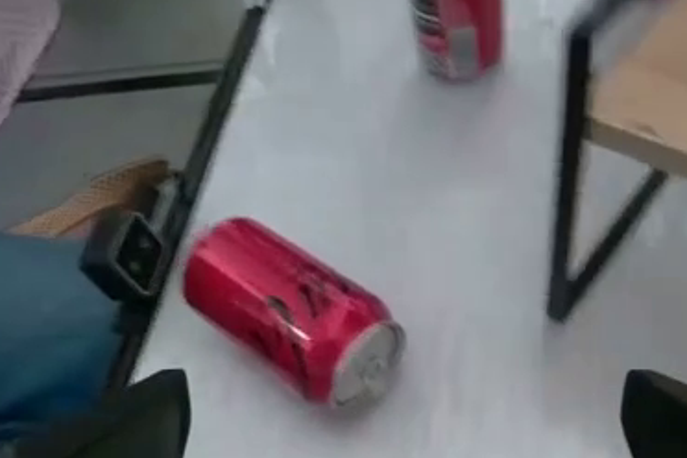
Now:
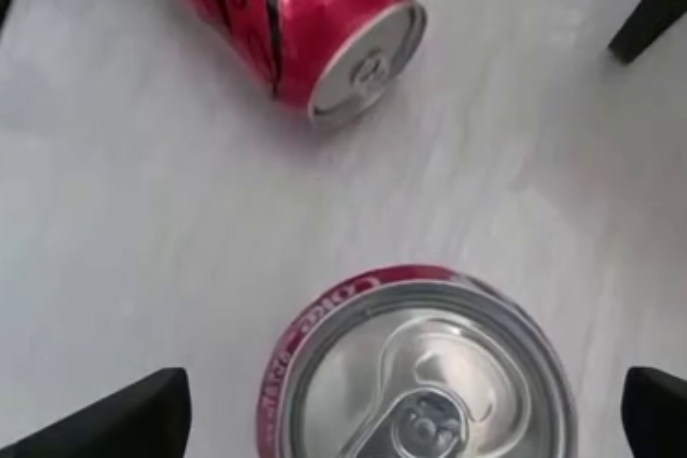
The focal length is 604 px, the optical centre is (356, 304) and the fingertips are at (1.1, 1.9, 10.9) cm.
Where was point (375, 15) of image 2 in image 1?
[364, 336]
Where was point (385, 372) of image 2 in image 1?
out of view
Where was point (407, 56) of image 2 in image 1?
[398, 355]
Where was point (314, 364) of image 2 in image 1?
out of view
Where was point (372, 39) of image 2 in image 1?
[367, 351]
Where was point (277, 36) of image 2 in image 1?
[303, 361]
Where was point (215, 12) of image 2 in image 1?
[263, 353]
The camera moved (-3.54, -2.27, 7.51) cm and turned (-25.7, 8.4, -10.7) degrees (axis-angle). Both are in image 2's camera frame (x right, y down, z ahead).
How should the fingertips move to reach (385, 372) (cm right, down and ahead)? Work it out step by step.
Match in image 1: out of view, so can't triangulate
Estimated depth ≈ 11.2 cm
Right of the camera = (x - centre x) · depth / focal length = (385 - 356) · 11.2 / 604 = 0.5 cm
Down from the camera = (y - centre y) · depth / focal length = (372 - 304) · 11.2 / 604 = 1.3 cm
Offset = (right, down, depth) - fingertips = (0.5, 1.3, 11.2) - (1.1, 1.9, 10.9) = (-0.6, -0.6, 0.3) cm
Is that point where the fingertips would close? yes
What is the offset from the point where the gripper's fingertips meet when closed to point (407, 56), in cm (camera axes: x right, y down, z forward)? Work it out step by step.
Match in image 1: (398, 355)
Lens distortion: small
Corrected for the turn = (398, 355) rotated by (25.7, -8.4, 10.7) degrees = (324, 74)
Shift in x = 324 - 407 = -83 px
Pixels from centre = 324 - 356 = -32 px
Depth = (focal length · move right - pixels from centre · move ahead) / shift = (604 · (-3.54) - (-32) · 7.51) / (-83) = (-2138.16 - (-240.32)) / (-83) = -1897.84 / (-83) = 22.9 cm
Right of the camera = (x - centre x) · depth / focal length = (407 - 356) · 22.9 / 604 = 1.9 cm
Down from the camera = (y - centre y) · depth / focal length = (56 - 304) · 22.9 / 604 = -9.4 cm
Offset = (right, down, depth) - fingertips = (1.9, -9.4, 22.9) - (1.1, 1.9, 10.9) = (0.8, -11.3, 12.0) cm
Is that point where the fingertips would close? no
